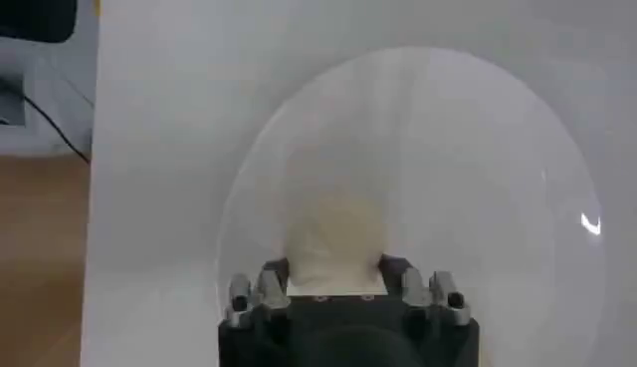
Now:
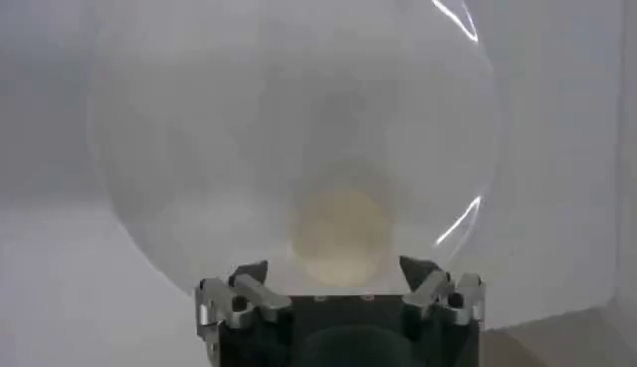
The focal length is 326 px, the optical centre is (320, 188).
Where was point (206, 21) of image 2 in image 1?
[329, 159]
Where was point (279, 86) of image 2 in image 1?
[390, 221]
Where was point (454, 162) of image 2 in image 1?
[556, 300]
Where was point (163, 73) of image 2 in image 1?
[285, 209]
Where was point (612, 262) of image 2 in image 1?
out of view
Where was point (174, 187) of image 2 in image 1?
hidden
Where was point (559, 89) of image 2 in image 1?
out of view
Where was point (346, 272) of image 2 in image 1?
out of view
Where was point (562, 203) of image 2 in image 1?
out of view
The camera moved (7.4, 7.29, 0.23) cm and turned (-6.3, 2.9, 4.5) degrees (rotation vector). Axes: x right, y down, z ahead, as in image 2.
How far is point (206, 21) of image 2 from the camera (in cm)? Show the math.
Match in image 1: (329, 159)
Lens distortion: small
Corrected for the turn = (329, 159) rotated by (6.3, -2.9, -4.5) degrees = (309, 122)
Shift in x = 309 - 206 = 103 px
Pixels from centre = 309 - 320 = -11 px
Depth = (focal length * move right - pixels from centre * move ahead) / shift = (326 * 7.4 - (-11) * 0.23) / 103 = (2412.4 - (-2.53)) / 103 = 2414.93 / 103 = 23.4 cm
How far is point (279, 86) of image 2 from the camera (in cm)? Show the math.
Match in image 1: (390, 221)
Lens distortion: small
Corrected for the turn = (390, 221) rotated by (6.3, -2.9, -4.5) degrees = (374, 180)
Shift in x = 374 - 279 = 95 px
Pixels from centre = 374 - 320 = 54 px
Depth = (focal length * move right - pixels from centre * move ahead) / shift = (326 * 7.4 - 54 * 0.23) / 95 = (2412.4 - 12.42) / 95 = 2399.98 / 95 = 25.3 cm
